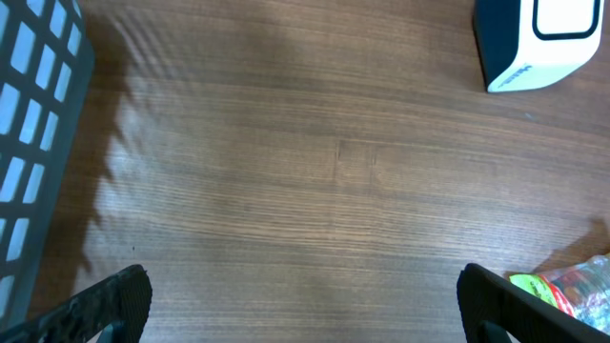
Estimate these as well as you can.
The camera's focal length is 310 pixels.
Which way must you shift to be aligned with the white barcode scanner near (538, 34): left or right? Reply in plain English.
For alignment with the white barcode scanner near (538, 34), the direction of travel is right.
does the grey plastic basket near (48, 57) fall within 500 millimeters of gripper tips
Yes
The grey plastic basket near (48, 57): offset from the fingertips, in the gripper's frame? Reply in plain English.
The hand-frame displacement from the fingertips to the grey plastic basket near (48, 57) is 16.6 centimeters to the left, 5.2 centimeters up and 13.8 centimeters forward.
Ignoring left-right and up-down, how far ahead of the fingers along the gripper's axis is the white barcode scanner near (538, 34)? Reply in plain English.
Counting only the direction the gripper points, the white barcode scanner near (538, 34) is ahead of the jaw tips by 23.0 centimeters.
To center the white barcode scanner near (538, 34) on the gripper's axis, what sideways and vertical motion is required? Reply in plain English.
In the gripper's frame, pointing the fingers straight at the white barcode scanner near (538, 34) calls for a shift of 20.8 centimeters to the right and 6.2 centimeters up.
